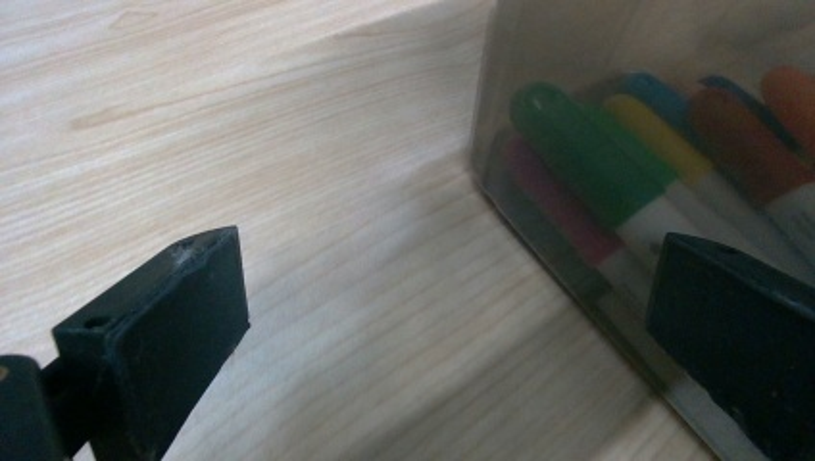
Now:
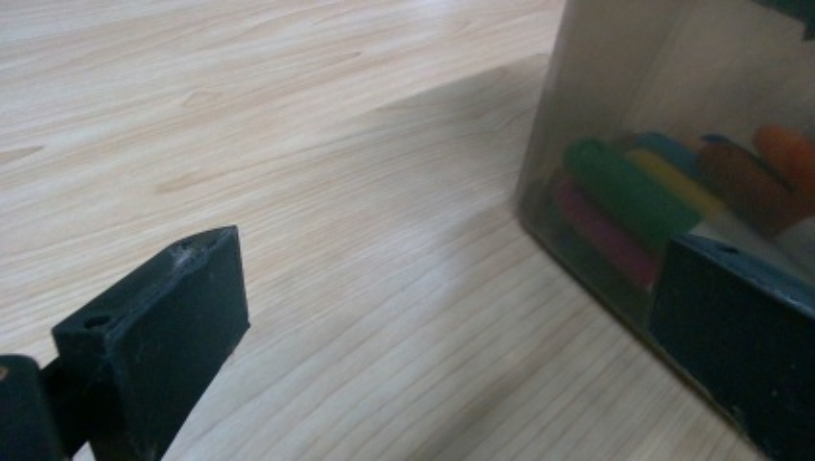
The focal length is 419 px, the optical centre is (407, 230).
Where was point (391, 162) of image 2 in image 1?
[340, 99]
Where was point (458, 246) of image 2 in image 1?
[402, 199]
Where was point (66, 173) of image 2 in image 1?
out of view
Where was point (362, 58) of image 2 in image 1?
out of view
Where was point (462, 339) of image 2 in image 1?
[390, 303]
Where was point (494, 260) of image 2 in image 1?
[441, 215]
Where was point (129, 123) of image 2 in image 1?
[47, 47]
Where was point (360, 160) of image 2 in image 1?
[305, 96]
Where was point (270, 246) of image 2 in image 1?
[191, 193]
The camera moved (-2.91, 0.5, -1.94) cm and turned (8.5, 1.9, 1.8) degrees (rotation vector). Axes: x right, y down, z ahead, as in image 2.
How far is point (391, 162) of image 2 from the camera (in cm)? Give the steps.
In image 1: (340, 99)
Lens distortion: small
Corrected for the turn = (340, 99) rotated by (-8.5, -1.9, -1.8) degrees = (325, 166)
Parallax in x = 325 - 391 = -66 px
Pixels from centre = 325 - 407 = -82 px
Depth = (focal length × move right - pixels from centre × move ahead) / parallax = (419 × (-2.91) - (-82) × (-1.94)) / (-66) = (-1219.29 - 159.08) / (-66) = -1378.37 / (-66) = 20.9 cm
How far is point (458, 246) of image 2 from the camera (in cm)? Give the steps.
In image 1: (402, 199)
Lens distortion: small
Corrected for the turn = (402, 199) rotated by (-8.5, -1.9, -1.8) degrees = (388, 262)
Parallax in x = 388 - 458 = -70 px
Pixels from centre = 388 - 407 = -19 px
Depth = (focal length × move right - pixels from centre × move ahead) / parallax = (419 × (-2.91) - (-19) × (-1.94)) / (-70) = (-1219.29 - 36.86) / (-70) = -1256.15 / (-70) = 17.9 cm
